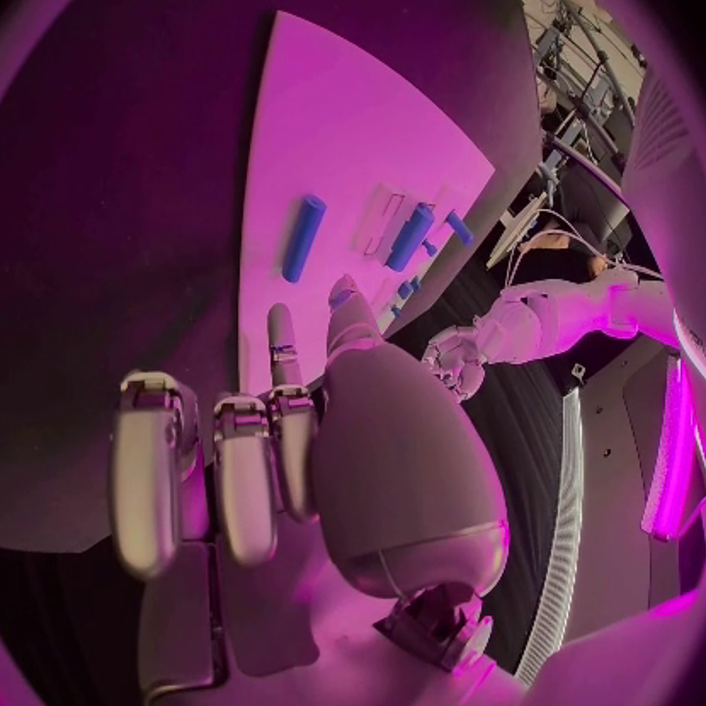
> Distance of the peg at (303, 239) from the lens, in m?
I'd estimate 0.134 metres.
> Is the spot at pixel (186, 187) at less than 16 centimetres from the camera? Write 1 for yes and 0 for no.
1
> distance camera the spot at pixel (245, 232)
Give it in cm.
The camera is 11.9 centimetres from the spot at pixel (245, 232).
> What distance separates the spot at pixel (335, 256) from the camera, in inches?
The spot at pixel (335, 256) sits about 7.7 inches away.
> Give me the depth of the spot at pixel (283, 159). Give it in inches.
4.1 inches, roughly.
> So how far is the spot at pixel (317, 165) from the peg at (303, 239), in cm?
Roughly 3.7 centimetres in a straight line.
